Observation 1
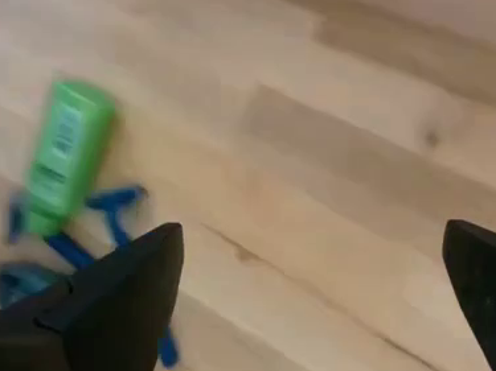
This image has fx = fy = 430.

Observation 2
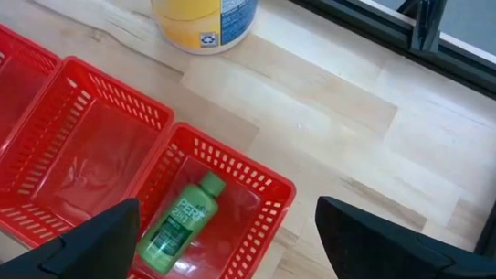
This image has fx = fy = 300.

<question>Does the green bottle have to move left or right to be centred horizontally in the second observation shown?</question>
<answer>right</answer>
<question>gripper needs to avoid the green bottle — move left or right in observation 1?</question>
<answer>right</answer>
